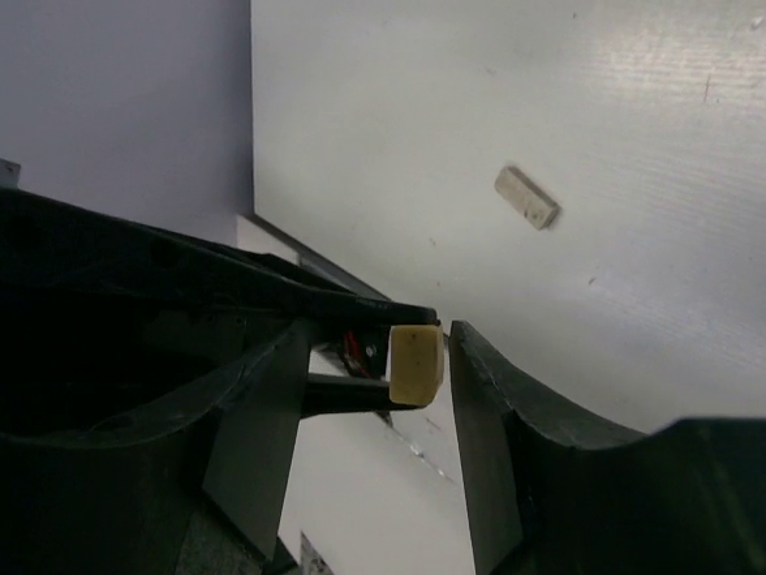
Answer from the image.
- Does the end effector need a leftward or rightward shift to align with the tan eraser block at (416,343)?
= right
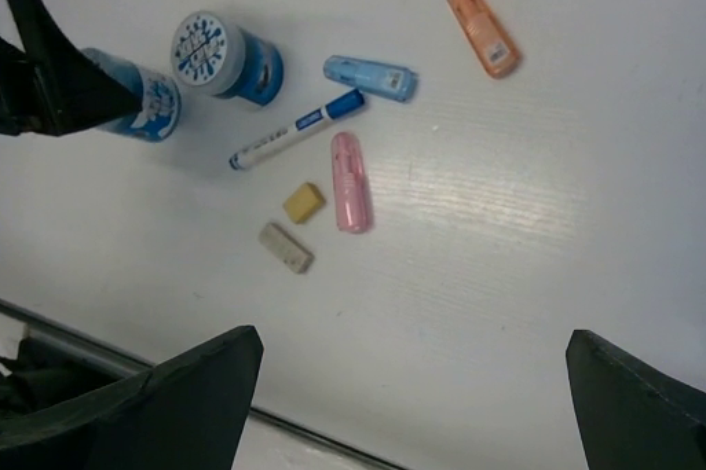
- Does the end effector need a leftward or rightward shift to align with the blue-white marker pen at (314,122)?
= left
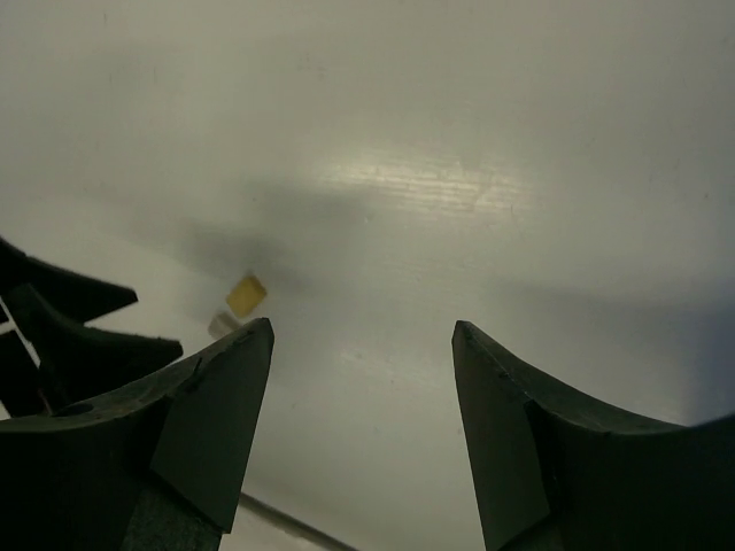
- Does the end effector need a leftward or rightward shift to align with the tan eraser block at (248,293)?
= left
